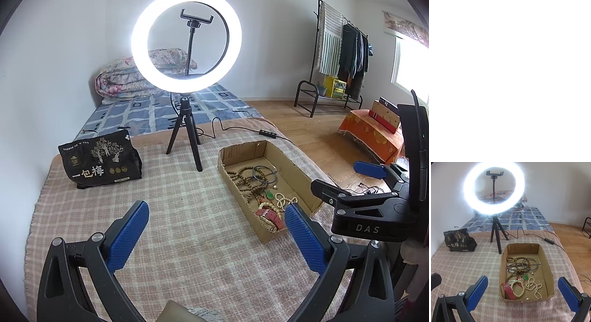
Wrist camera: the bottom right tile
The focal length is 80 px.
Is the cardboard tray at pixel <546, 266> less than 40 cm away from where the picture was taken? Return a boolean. True
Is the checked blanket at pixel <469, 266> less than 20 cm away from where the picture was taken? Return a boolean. False
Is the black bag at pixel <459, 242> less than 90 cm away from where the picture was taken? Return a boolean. True
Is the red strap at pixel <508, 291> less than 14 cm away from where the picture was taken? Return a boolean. False
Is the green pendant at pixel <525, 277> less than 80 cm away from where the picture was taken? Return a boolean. True
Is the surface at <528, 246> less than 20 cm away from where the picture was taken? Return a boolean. False
